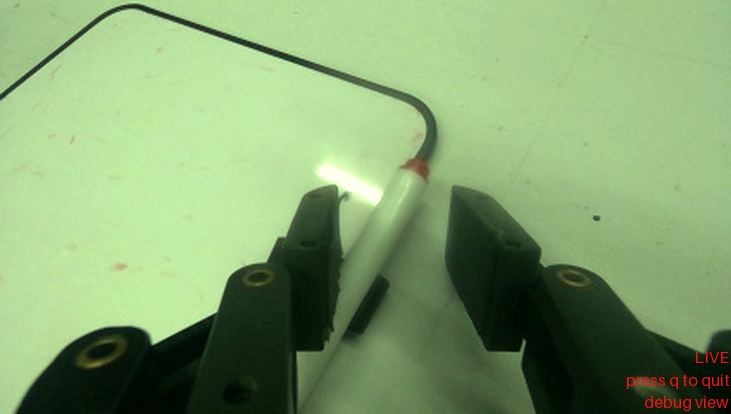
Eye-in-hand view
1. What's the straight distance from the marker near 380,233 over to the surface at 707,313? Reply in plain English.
About 87 mm, straight-line.
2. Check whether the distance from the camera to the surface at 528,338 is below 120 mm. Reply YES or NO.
YES
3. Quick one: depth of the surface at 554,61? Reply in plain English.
Close to 144 mm.
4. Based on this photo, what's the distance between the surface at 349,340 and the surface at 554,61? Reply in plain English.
Around 127 mm.
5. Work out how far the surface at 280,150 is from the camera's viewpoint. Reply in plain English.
Maybe 139 mm.
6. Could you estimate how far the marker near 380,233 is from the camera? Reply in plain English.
Around 114 mm.
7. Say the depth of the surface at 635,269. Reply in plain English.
Maybe 103 mm.
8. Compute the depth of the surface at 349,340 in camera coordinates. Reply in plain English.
106 mm, roughly.
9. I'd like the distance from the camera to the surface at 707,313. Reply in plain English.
95 mm, roughly.
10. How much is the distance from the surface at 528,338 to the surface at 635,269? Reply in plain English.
Around 56 mm.
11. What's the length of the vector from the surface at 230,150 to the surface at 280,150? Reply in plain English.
They're about 20 mm apart.
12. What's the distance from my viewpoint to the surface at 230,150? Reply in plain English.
That's 143 mm.
